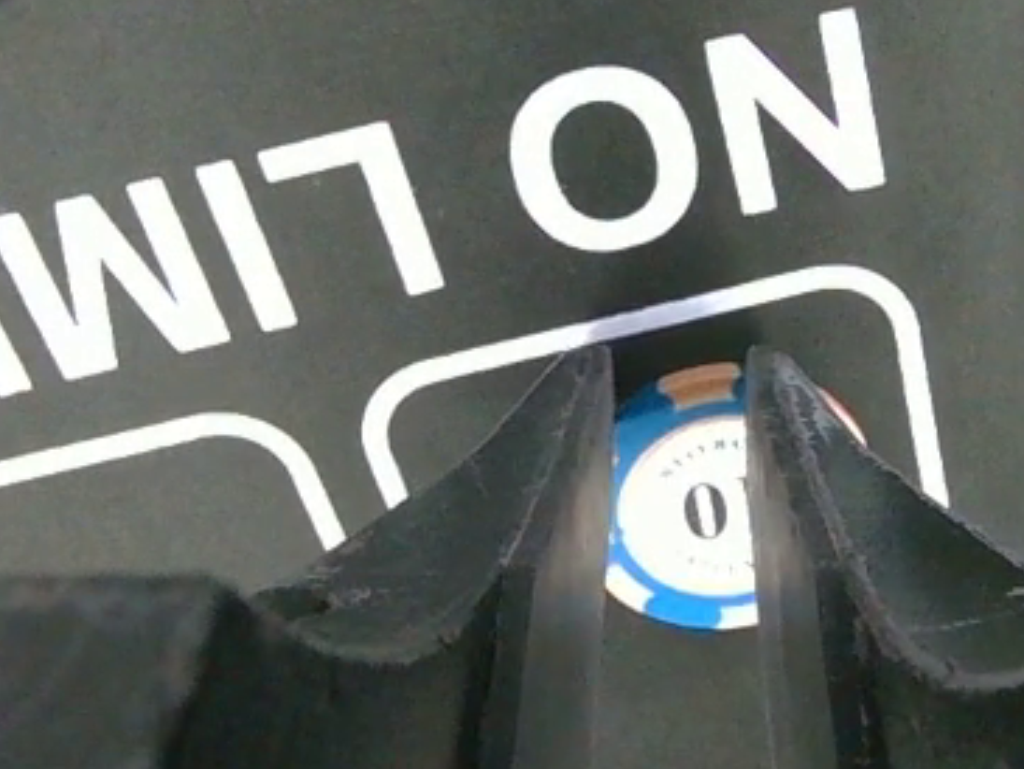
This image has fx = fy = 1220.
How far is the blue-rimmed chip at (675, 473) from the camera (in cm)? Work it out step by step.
Actual span ≈ 3.3 cm
Endpoints: (670, 374), (683, 626)
Span in pixels = √((683 − 670)² + (626 − 374)²) = 252 px
Distance from the camera = focal length × actual span ÷ span in pixels = 1220 × 3.3 ÷ 252 = 16.0 cm
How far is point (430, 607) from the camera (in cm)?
7.4
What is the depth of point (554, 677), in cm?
8.3
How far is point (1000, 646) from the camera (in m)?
0.065
